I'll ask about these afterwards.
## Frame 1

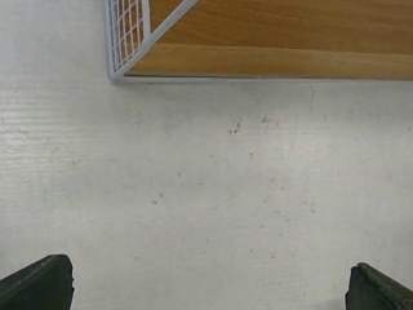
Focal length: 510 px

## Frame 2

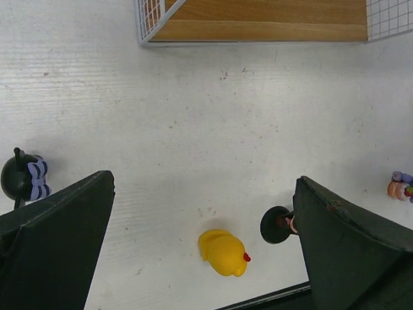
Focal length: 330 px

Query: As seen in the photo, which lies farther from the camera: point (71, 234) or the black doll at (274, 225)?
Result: The black doll at (274, 225)
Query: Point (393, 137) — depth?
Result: 47.3 cm
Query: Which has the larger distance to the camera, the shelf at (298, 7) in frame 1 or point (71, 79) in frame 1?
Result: The shelf at (298, 7) in frame 1
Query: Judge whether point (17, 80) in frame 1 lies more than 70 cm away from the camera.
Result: No
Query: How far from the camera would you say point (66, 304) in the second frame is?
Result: 10.7 cm
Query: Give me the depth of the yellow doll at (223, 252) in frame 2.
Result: 33.4 cm
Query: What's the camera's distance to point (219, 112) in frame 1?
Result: 37.8 cm
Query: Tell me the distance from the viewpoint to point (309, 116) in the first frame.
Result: 40.7 cm
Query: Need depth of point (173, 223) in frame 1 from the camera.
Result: 35.8 cm
